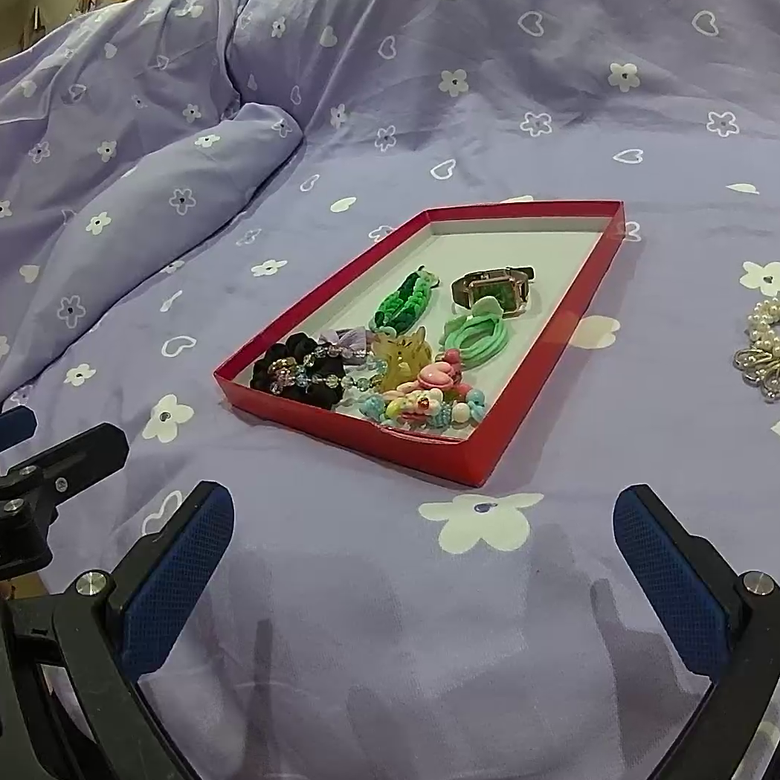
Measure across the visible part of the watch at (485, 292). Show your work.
Actual size ≈ 5.3 cm
Opposite edges: (452, 294), (529, 291)
Size in pixels = √((529 − 452)² + (294 − 291)²) = 77 px
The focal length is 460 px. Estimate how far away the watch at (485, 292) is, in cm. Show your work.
Distance = focal length × actual size / size in pixels = 460 × 5.3 / 77 = 31.7 cm
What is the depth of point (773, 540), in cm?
11.2
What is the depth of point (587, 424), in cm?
20.0
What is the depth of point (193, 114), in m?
0.808
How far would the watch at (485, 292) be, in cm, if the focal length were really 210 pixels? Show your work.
Distance = focal length × actual size / size in pixels = 210 × 5.3 / 77 = 14.5 cm
